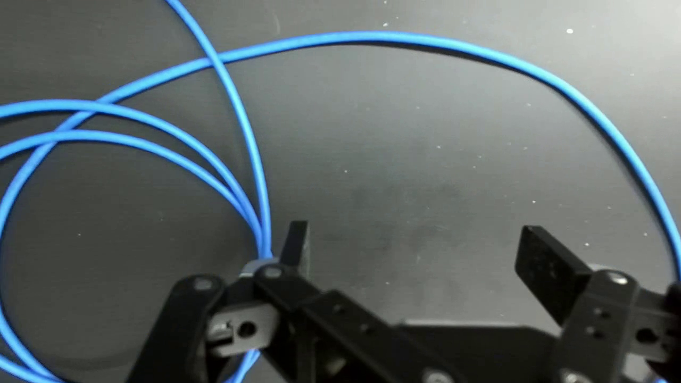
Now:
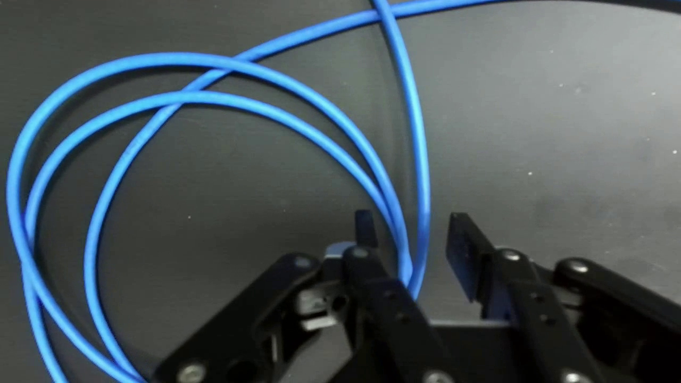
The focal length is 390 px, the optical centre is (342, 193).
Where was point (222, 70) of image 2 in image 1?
[88, 112]
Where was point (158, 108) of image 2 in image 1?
[35, 147]
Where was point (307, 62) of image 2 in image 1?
[160, 100]
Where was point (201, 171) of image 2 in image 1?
[84, 195]
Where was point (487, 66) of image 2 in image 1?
[301, 95]
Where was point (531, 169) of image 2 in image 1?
[346, 167]
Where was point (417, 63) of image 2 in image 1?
[248, 96]
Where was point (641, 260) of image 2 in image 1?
[431, 224]
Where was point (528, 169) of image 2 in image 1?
[343, 168]
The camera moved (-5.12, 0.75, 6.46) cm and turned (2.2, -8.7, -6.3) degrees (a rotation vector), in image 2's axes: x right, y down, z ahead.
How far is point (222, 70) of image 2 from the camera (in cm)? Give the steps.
Same point in image 1: (88, 112)
Lens distortion: small
With the camera's turn undone = (88, 112) rotated by (-2.2, 8.7, 6.3) degrees = (175, 111)
Parallax in x = 175 − 222 = -47 px
Pixels from centre = 175 − 342 = -167 px
Depth = (focal length × move right − pixels from centre × move ahead) / parallax = (390 × (-5.12) − (-167) × 6.46) / (-47) = (-1996.8 − (-1078.82)) / (-47) = -917.98 / (-47) = 19.5 cm
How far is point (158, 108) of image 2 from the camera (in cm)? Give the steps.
Same point in image 1: (35, 147)
Lens distortion: small
With the camera's turn undone = (35, 147) rotated by (-2.2, 8.7, 6.3) degrees = (128, 139)
Parallax in y = 139 − 108 = 31 px
Pixels from centre = 139 − 193 = -54 px
Depth = (focal length × move down − pixels from centre × move ahead) / parallax = (390 × 0.75 − (-54) × 6.46) / 31 = (292.5 − (-348.84)) / 31 = 641.34 / 31 = 20.7 cm
